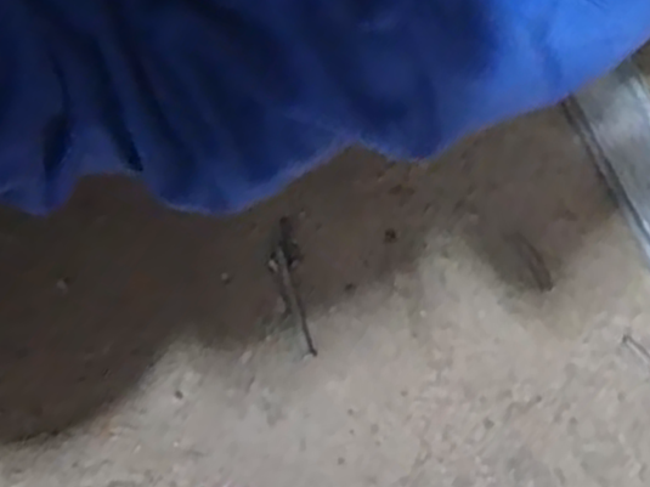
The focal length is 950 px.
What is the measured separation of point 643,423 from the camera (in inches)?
19.84

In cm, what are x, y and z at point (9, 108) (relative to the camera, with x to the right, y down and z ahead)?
(-7.6, -3.3, 23.6)

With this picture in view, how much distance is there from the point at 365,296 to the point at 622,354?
0.490 ft

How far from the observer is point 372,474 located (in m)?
0.513

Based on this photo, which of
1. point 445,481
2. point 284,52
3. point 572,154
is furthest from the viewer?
point 572,154

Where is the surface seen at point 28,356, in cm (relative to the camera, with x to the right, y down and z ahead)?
(-16.5, 6.3, 55.0)

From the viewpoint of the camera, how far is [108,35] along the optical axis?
243 millimetres

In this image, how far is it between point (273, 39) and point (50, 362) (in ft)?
1.190

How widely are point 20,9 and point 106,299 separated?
0.356 m

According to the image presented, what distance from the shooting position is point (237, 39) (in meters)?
0.239

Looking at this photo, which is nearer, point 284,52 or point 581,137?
point 284,52

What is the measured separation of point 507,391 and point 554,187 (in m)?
0.132

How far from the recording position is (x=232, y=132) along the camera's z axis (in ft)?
0.832

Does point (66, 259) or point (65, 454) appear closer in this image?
point (65, 454)

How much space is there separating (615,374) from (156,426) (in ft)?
0.836

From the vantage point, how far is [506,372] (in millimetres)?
528

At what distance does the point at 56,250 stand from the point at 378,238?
19.3cm

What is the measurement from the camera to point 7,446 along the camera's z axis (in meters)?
0.527

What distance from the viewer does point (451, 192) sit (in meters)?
0.579

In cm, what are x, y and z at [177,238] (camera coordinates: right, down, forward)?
(-8.9, -0.3, 59.0)

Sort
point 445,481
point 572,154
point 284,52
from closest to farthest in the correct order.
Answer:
point 284,52 < point 445,481 < point 572,154

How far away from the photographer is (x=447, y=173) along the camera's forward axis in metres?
0.586

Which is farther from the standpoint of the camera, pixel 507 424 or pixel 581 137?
pixel 581 137
